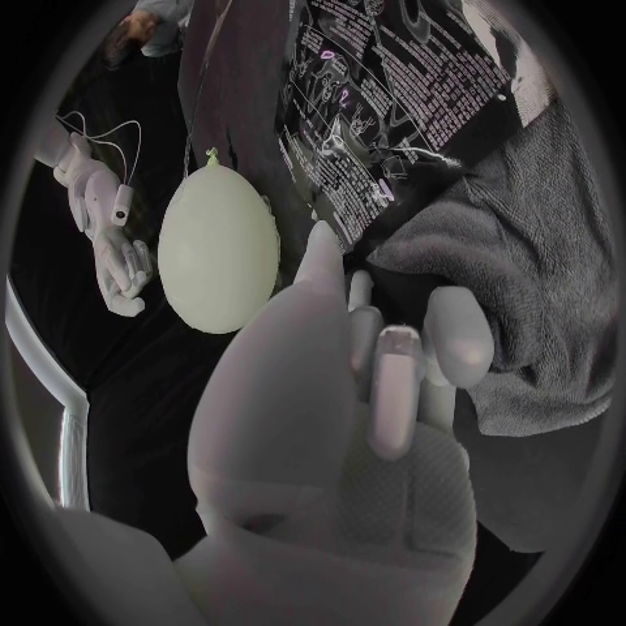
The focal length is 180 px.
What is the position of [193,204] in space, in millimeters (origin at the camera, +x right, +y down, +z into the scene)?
(-126, -91, 144)

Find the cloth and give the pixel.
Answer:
(548, 300)

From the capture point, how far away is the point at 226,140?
0.721ft

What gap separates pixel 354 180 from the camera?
9.9 centimetres

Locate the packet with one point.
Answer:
[406,91]

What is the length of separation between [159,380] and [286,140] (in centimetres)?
110.3

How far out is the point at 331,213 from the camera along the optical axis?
4.94 inches

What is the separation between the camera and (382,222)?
0.10m

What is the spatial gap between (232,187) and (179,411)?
868 millimetres

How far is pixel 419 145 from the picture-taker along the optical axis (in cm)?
5.9

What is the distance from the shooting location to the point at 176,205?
140mm

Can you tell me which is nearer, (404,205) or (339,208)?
(404,205)

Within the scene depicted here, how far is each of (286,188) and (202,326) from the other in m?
0.16

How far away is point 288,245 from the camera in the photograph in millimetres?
224

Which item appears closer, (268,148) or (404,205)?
(404,205)

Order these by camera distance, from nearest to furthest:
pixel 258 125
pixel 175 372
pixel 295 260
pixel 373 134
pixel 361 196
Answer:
pixel 373 134 → pixel 361 196 → pixel 258 125 → pixel 295 260 → pixel 175 372

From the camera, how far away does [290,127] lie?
116mm

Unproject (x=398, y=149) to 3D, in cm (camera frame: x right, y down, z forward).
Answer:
(4.1, -6.6, 6.8)

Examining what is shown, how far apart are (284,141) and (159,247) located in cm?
16.4
